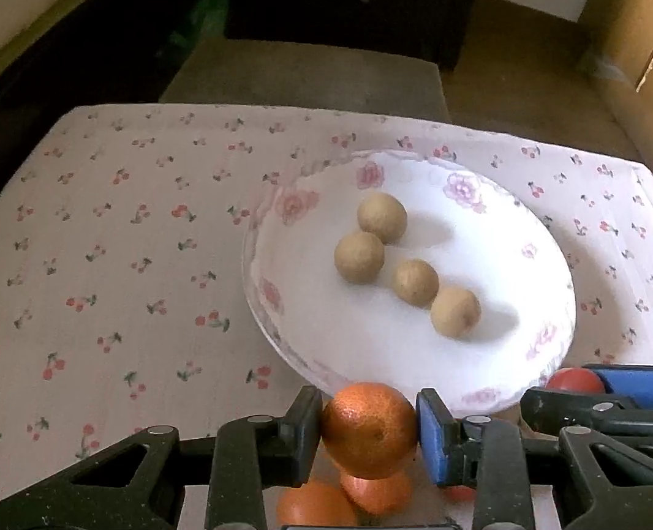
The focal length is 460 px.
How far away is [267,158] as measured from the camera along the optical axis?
331mm

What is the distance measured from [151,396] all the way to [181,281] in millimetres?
71

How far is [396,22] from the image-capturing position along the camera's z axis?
0.896 metres

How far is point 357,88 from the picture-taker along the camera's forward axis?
1.390 feet

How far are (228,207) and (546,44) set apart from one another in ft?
4.379

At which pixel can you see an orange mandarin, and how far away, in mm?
(369, 428), 133 mm

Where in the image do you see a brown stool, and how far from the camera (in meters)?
(313,70), 0.438 meters

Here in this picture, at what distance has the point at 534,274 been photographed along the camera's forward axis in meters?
0.255

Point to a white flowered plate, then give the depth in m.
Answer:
(497, 223), 0.280 m

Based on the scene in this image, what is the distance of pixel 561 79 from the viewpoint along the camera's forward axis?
3.563 ft

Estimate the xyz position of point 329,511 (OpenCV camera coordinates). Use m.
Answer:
(0.000, 0.095, 0.160)

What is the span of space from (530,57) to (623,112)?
33.0 cm

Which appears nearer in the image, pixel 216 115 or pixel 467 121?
pixel 216 115

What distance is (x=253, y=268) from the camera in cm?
22.7

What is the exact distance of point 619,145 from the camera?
918mm

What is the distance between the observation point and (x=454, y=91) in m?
0.942

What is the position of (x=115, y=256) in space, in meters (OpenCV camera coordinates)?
(-0.130, -0.007, 0.261)

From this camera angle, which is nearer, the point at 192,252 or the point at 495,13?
the point at 192,252

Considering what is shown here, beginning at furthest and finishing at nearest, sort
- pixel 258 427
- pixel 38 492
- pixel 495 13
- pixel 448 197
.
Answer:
pixel 495 13 → pixel 448 197 → pixel 258 427 → pixel 38 492

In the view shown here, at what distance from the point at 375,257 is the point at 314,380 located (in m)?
0.086
